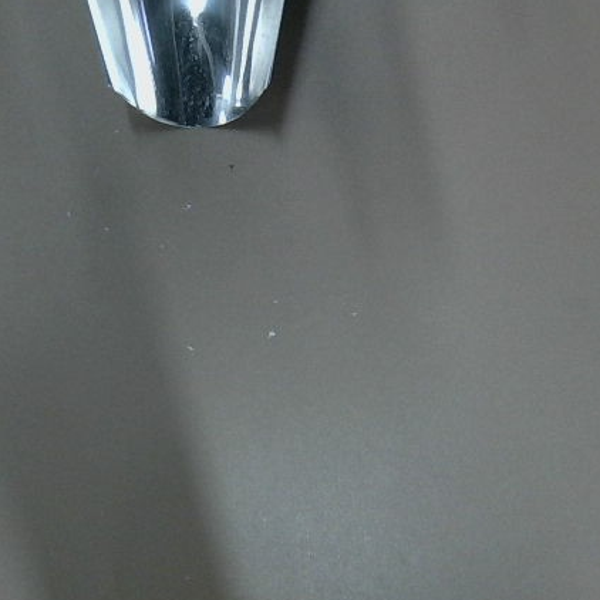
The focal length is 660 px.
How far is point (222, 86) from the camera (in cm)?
28.5
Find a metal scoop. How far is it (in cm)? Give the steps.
Location: (189, 24)
Opposite edges: (95, 33), (279, 33)
Span in pixels = 279 - 95 = 184 px
Real span ≈ 7.8 cm
Depth = focal length × real span / span in pixels = 660 × 7.8 / 184 = 28.0 cm
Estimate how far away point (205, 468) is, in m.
0.308
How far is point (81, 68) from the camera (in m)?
0.301
